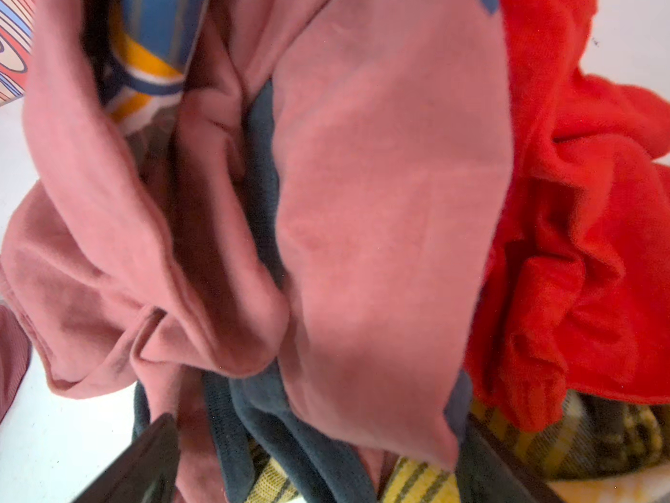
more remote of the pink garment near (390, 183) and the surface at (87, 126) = The pink garment near (390, 183).
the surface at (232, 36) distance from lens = 9.3 cm.
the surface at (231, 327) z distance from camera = 9.2 cm.
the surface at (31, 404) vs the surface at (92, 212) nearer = The surface at (92, 212).
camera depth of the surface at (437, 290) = 7.7 cm.
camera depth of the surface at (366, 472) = 14.0 cm.
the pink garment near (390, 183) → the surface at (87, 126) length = 6.4 cm.
